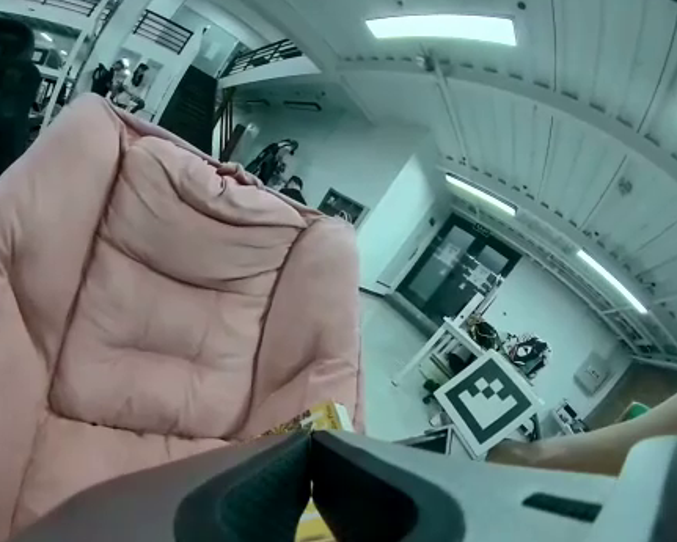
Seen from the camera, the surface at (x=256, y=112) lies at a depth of 5.04m.
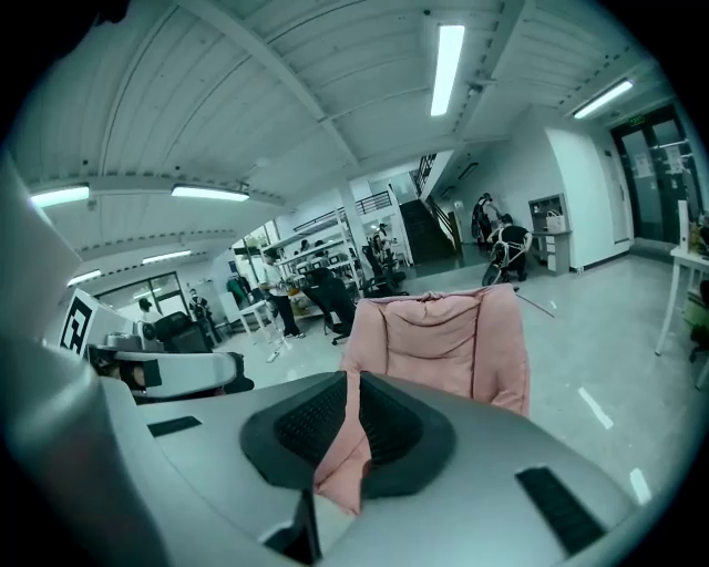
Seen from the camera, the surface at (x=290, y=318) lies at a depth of 2.99m.
